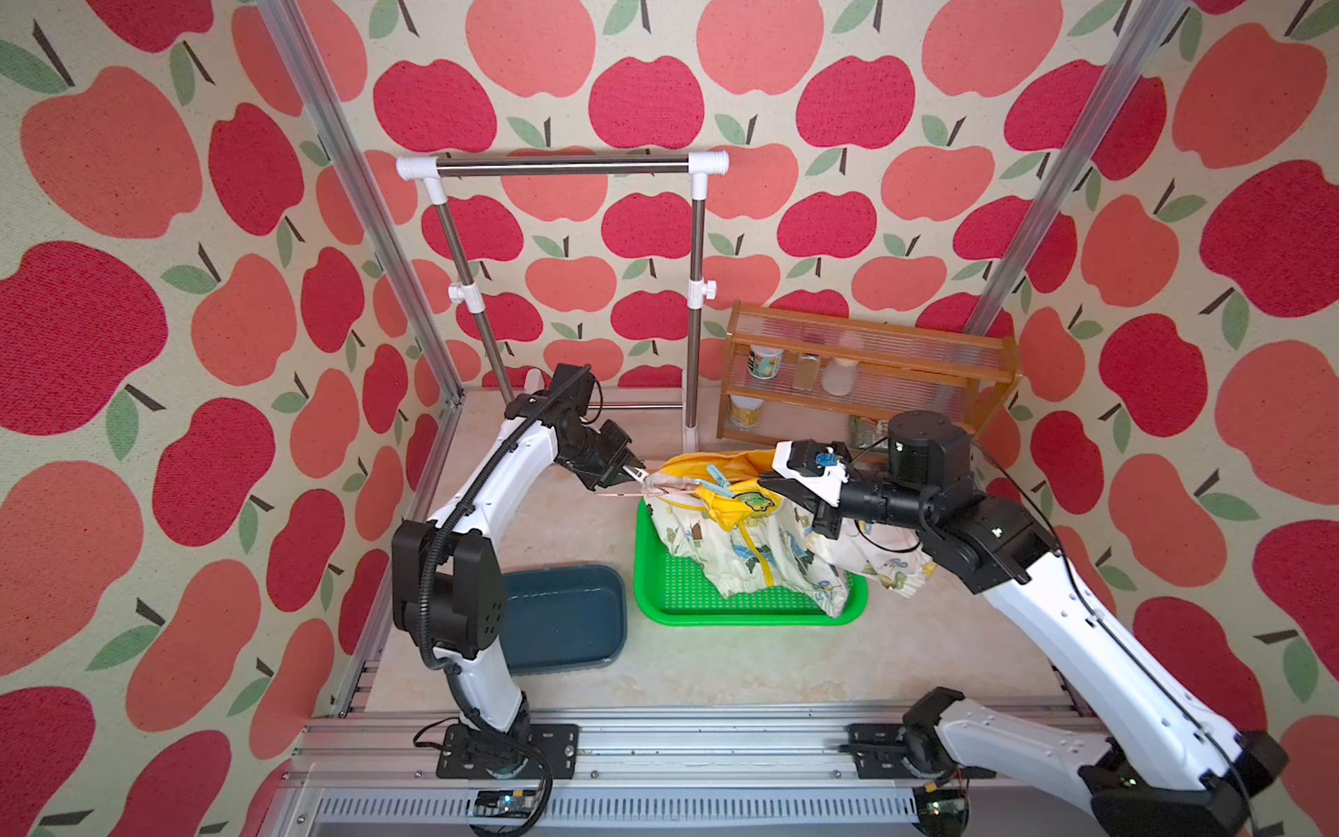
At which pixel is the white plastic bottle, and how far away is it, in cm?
(838, 374), 100.4 cm
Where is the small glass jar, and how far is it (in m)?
(807, 363), 0.970 m
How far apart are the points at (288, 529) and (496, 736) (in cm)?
41.8
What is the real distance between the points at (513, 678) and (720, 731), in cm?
33.5
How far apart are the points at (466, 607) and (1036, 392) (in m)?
1.035
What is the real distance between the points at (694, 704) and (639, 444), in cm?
53.7
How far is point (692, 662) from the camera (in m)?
0.837
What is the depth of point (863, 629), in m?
0.872
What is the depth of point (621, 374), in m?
1.242
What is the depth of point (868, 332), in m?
0.948
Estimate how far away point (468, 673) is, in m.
0.546
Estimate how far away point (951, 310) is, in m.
1.101
